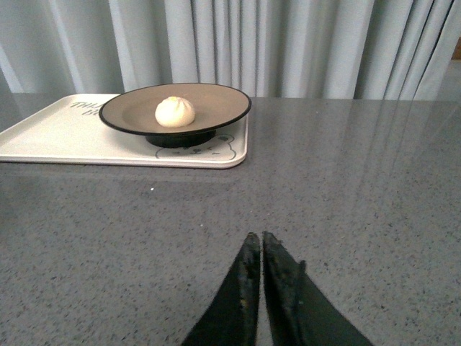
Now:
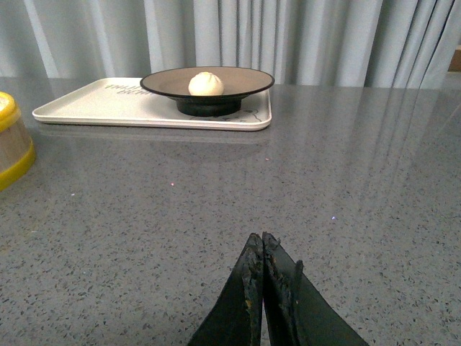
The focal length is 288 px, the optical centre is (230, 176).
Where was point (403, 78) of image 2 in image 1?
[396, 88]
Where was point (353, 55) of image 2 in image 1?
[341, 64]
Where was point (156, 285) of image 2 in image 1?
out of view
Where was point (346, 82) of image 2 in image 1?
[334, 94]
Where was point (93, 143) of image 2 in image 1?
[40, 192]
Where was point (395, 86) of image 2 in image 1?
[387, 97]
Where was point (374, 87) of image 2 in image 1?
[365, 99]
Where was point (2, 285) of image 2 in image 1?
out of view
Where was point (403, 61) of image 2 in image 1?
[395, 71]
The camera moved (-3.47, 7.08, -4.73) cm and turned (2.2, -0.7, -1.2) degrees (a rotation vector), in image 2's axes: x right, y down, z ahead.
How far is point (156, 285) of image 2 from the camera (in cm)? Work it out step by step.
Match in image 1: out of view, so can't triangulate
Depth by eye ≈ 18.9 cm
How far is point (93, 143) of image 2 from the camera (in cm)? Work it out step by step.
Match in image 1: (40, 192)
Lens distortion: small
With the camera's turn undone = (40, 192) rotated by (-2.2, 0.7, 1.2) degrees = (44, 199)
Parallax in y = 199 - 143 = 56 px
Pixels from centre = 199 - 176 = 23 px
Depth = (focal length × move down - pixels from centre × move ahead) / parallax = (288 × 7.08 - 23 × (-4.73)) / 56 = (2039.04 - (-108.79)) / 56 = 2147.83 / 56 = 38.4 cm
